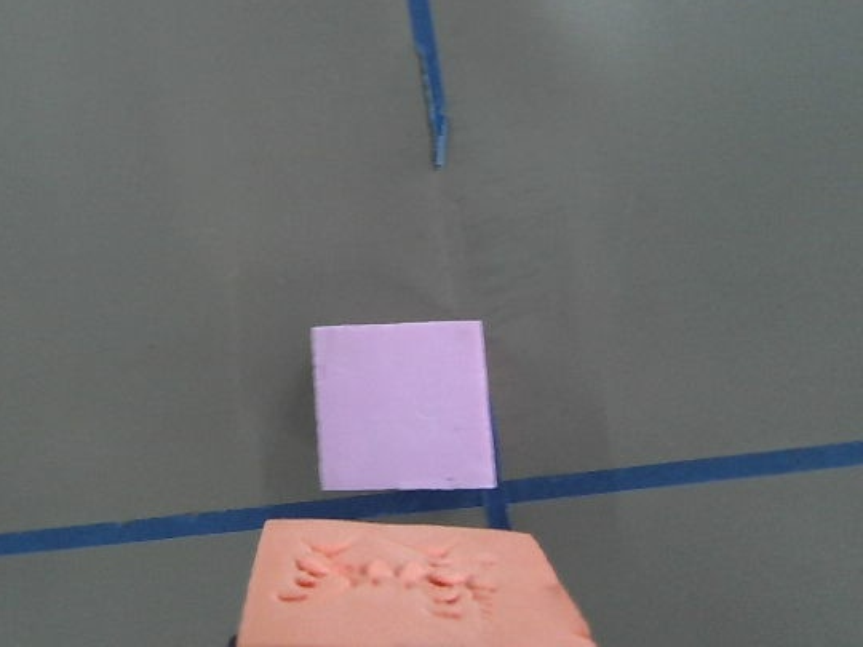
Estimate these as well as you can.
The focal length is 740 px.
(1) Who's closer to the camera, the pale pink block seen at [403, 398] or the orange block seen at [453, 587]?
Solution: That's the orange block.
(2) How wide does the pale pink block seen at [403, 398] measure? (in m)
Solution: Around 0.062m, I'd say.
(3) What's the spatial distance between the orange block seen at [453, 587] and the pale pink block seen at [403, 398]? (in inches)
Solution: About 4.7in, straight-line.
